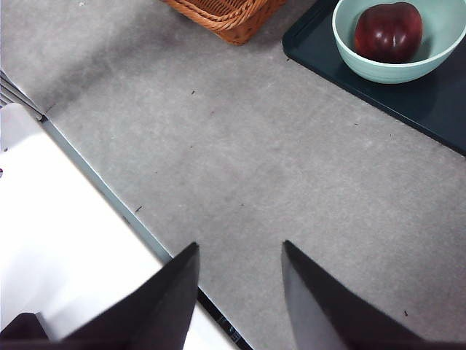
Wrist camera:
> If the end effector travels 7.3 inches straight along where it's pointed, does it stop short of the wicker basket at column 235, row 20?
Yep
> Give me the fingertip distance to the bowl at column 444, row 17. Answer in a sentence.
The Euclidean distance from the gripper fingertips to the bowl is 13.0 inches.
> Find the gripper displacement, left-right and up-down in the camera view, that aligns it with the wicker basket. Answer in a sentence.
In the plane perpendicular to the gripper's axis, the tool must move to align with the wicker basket by 0.1 inches left and 3.9 inches up.
